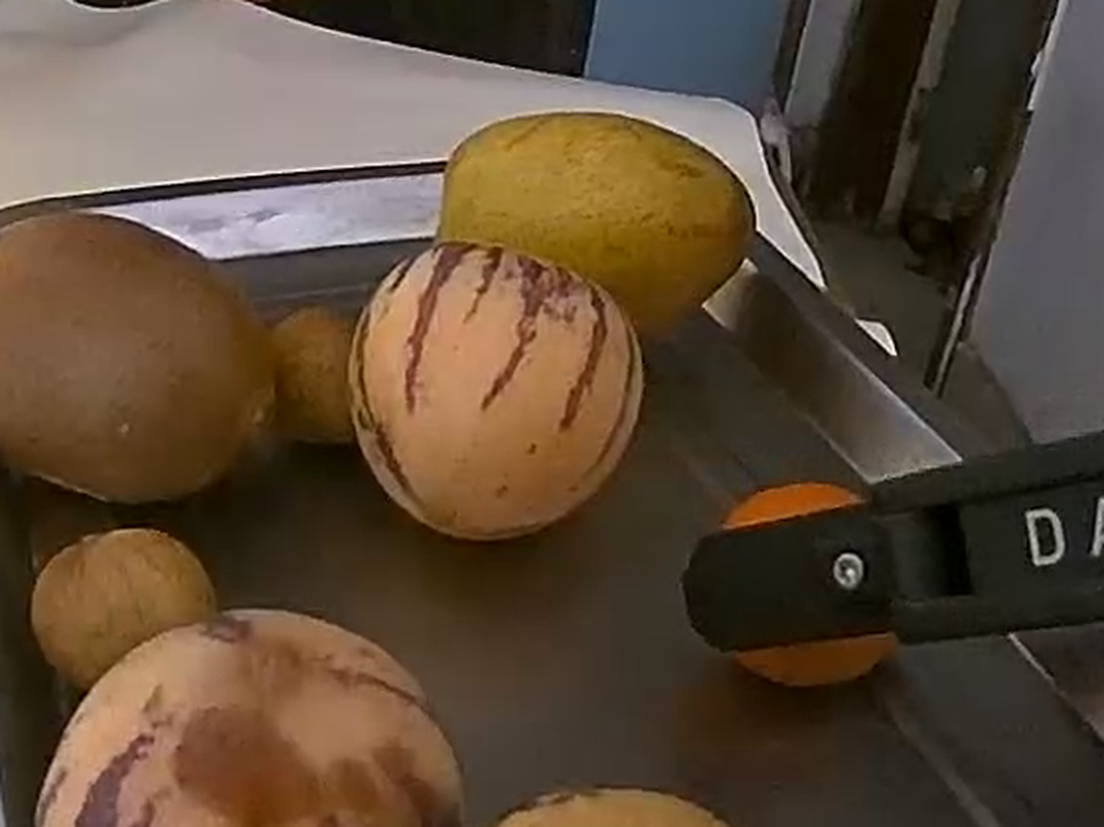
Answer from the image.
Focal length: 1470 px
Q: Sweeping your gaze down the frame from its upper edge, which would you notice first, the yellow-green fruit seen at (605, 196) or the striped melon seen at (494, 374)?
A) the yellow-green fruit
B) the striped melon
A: A) the yellow-green fruit
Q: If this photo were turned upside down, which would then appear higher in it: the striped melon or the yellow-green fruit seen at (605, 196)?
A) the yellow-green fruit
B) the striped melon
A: B) the striped melon
